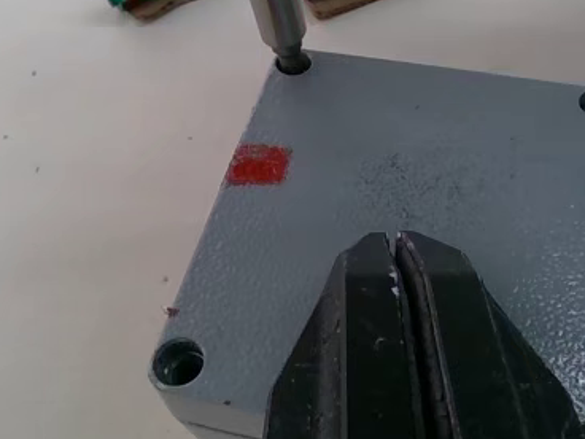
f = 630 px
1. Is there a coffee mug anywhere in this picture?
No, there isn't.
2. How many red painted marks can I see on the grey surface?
One
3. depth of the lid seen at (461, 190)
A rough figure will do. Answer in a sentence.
That's 11 cm.
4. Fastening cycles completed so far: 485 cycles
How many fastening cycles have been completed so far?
So far, 485 cycles have been completed.
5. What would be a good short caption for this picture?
Gripper over a grey metal box
